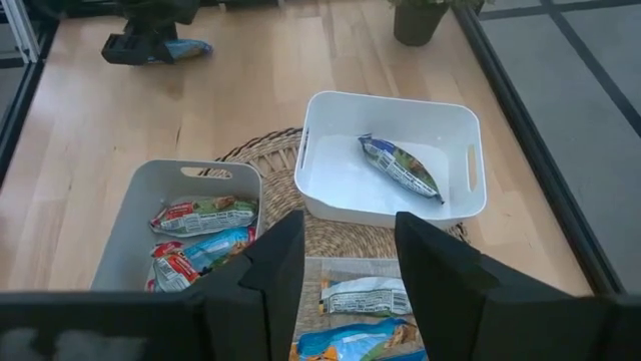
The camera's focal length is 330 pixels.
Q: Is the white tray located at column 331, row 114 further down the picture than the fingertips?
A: No.
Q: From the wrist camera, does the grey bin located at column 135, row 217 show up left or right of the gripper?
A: Left.
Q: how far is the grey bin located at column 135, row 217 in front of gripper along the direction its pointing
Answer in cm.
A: 21.3 cm.
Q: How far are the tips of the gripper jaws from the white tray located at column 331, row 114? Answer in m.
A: 0.326 m.
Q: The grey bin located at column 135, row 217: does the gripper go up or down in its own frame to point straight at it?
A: Down.
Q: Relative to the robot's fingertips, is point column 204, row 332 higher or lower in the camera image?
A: Lower.
